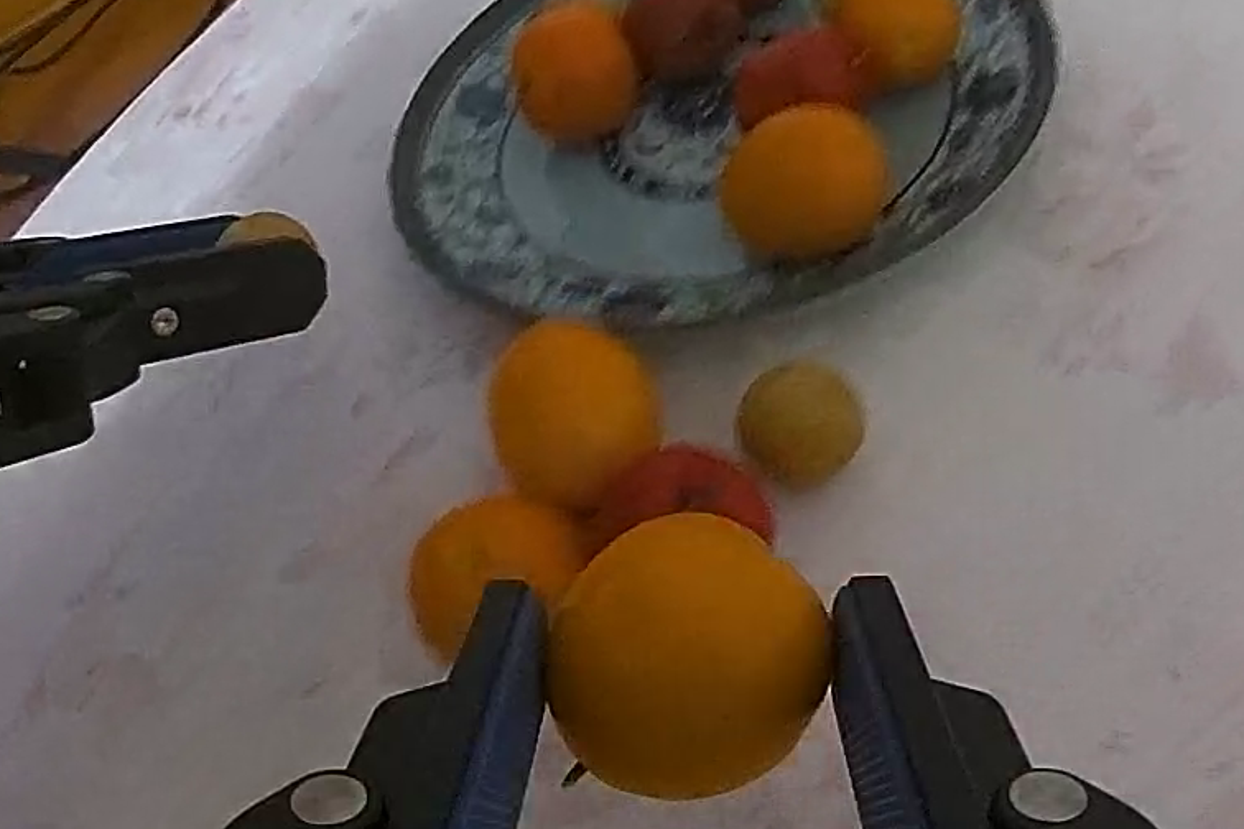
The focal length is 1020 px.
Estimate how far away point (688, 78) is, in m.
0.266
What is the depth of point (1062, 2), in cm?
26.6
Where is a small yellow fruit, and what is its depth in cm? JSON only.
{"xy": [797, 418], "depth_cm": 18.3}
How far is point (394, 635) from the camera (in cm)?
19.7
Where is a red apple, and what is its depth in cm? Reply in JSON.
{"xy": [678, 477], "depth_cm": 17.0}
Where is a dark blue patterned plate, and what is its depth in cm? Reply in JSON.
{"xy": [614, 232], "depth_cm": 24.6}
